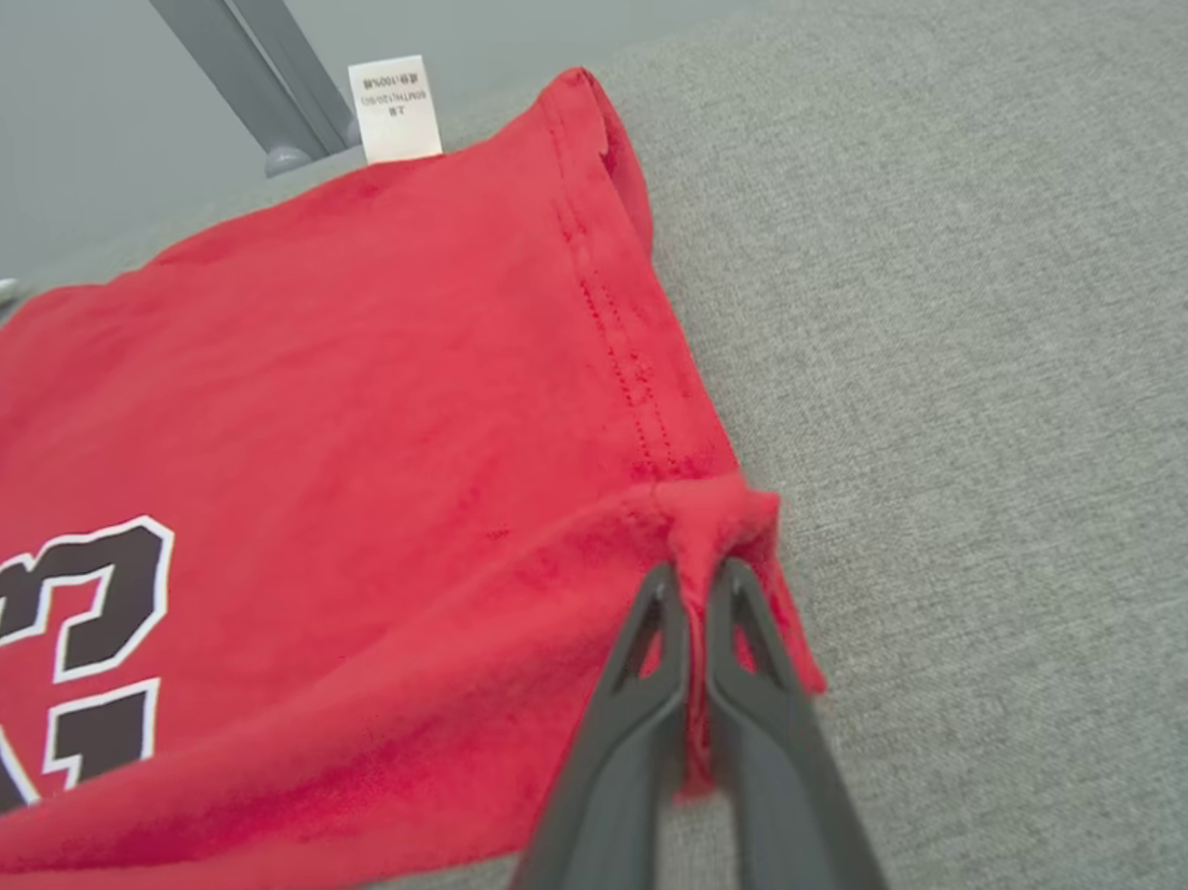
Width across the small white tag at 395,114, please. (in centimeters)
Looks like 2.5 cm.

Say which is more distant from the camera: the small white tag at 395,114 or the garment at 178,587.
the small white tag

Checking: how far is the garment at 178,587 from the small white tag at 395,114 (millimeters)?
Around 170 mm, point to point.

